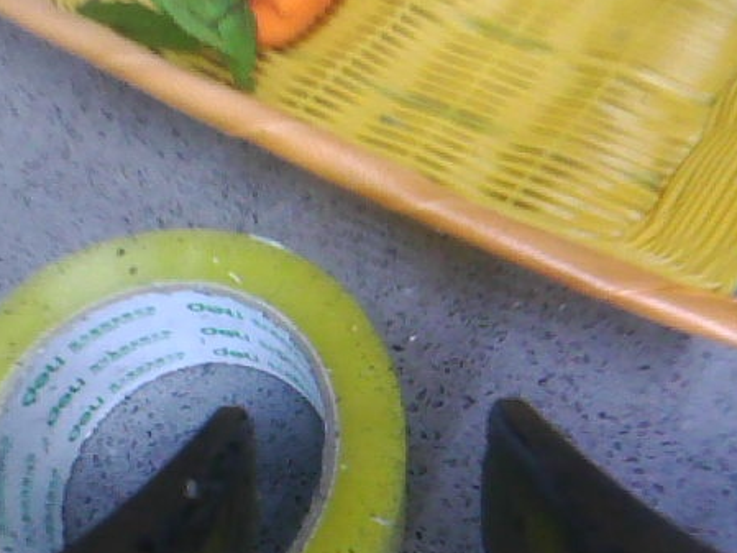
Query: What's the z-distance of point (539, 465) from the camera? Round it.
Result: 0.09 m.
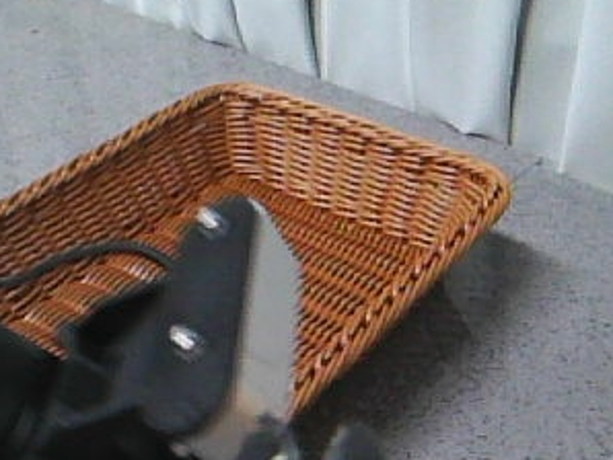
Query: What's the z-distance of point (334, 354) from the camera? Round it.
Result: 0.47 m.
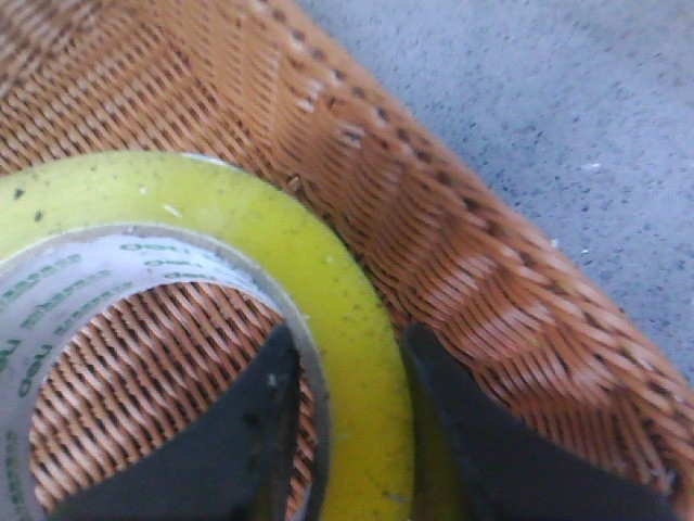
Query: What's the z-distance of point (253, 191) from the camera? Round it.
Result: 0.10 m.
